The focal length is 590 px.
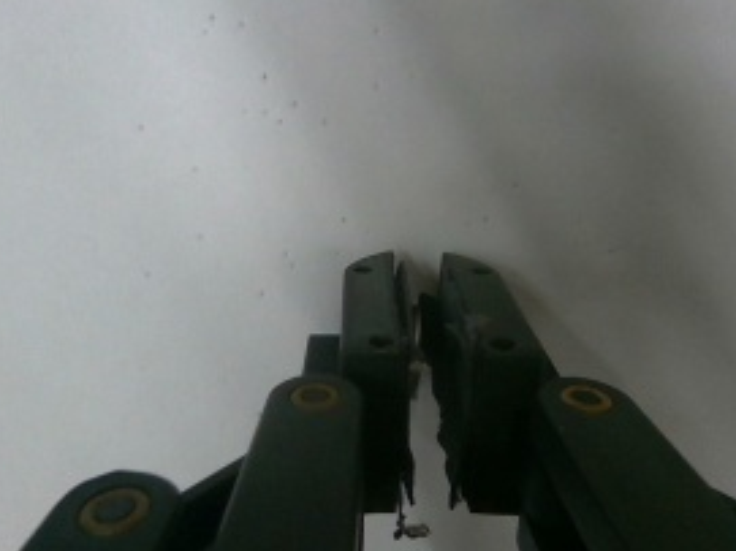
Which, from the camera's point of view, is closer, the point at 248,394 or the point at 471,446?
the point at 471,446

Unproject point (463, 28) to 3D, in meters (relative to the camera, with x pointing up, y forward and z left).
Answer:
(0.044, 0.105, -0.017)

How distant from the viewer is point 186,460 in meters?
0.114

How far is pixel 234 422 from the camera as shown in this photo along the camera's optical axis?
0.373 ft

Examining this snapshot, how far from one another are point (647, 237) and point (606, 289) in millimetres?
12

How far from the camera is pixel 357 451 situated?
0.199ft

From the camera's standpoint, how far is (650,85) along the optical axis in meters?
0.107

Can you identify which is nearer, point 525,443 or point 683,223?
point 525,443

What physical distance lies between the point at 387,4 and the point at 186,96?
40 millimetres

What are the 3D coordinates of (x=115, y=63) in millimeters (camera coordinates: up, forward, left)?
(38, 105, 45)

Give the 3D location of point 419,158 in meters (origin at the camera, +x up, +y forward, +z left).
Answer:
(0.021, 0.108, -0.009)

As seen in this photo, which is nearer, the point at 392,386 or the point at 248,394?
the point at 392,386

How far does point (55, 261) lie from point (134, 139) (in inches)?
1.08

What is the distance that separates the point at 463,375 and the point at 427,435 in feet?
0.089

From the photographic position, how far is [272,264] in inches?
4.33

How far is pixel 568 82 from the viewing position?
0.107 metres

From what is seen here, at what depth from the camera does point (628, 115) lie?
4.24 inches

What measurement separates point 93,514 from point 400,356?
0.037m

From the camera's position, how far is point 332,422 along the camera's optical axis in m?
0.065

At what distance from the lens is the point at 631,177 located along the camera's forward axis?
0.358 ft
